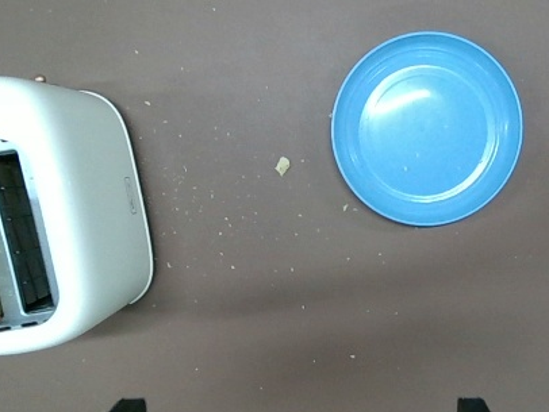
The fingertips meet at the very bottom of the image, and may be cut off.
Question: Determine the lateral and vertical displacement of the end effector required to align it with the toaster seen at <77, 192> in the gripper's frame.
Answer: left by 0.200 m and up by 0.054 m

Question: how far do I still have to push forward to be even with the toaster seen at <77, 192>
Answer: 0.263 m

